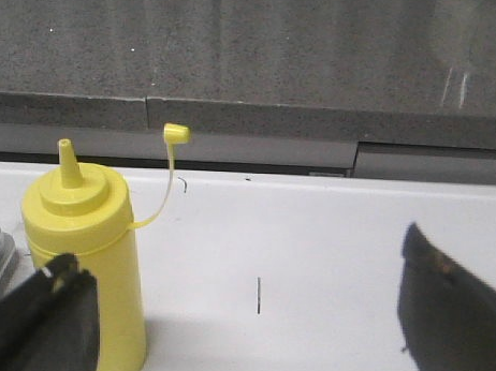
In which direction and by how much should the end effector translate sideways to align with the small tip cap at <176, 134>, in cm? 3.3 cm left
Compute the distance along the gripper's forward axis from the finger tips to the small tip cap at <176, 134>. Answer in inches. about 5.9 in
